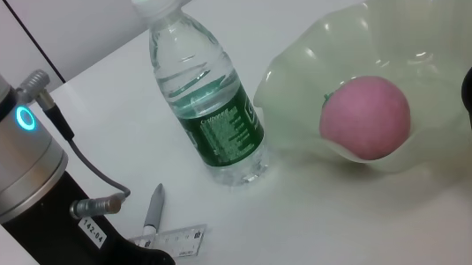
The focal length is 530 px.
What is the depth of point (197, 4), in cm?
83.1
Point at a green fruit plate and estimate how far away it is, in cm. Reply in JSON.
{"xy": [425, 33], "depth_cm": 46.5}
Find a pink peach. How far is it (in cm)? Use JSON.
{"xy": [365, 117], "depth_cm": 37.7}
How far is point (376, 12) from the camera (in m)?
0.484
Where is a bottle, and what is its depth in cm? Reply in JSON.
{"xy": [204, 108], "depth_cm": 40.7}
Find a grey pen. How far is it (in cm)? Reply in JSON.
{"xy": [153, 209], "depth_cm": 46.4}
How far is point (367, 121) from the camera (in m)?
0.377
